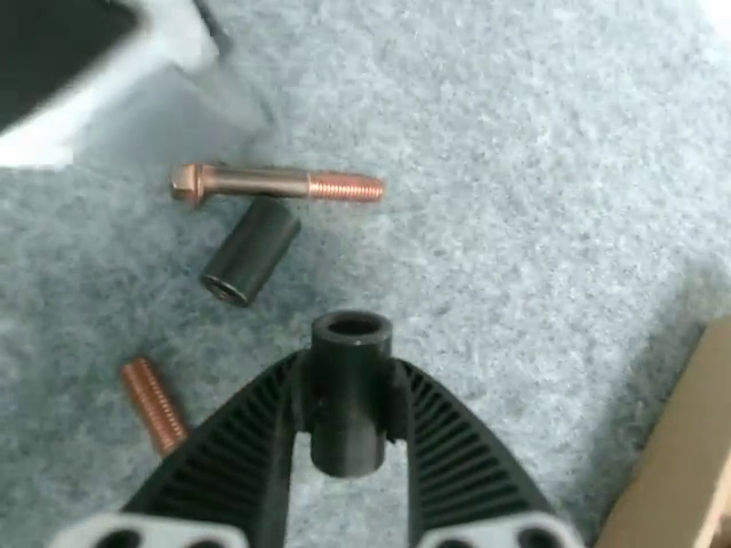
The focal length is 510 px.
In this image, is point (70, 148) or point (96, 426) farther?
point (96, 426)

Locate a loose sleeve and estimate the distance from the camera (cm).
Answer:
(252, 255), 16.2 cm

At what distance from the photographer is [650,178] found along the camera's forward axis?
256 mm

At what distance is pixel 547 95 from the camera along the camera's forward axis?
0.818 feet

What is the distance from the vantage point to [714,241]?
0.259m

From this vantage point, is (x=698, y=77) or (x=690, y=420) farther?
(x=698, y=77)

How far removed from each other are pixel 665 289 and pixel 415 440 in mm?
186

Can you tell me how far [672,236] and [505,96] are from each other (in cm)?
10.5

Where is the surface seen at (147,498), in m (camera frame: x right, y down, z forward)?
(-0.035, 0.034, 0.078)

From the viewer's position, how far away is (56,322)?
149mm

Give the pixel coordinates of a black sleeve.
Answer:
(348,428)

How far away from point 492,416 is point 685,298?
121 mm

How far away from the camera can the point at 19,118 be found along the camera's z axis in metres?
0.080

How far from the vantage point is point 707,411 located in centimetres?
19.1

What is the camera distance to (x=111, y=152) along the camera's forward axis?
93 mm

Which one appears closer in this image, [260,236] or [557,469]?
[260,236]

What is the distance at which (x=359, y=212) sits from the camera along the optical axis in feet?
0.635

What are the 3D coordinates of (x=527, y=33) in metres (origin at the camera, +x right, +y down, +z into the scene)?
(0.074, -0.120, 0.258)

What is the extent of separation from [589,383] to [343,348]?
133 mm
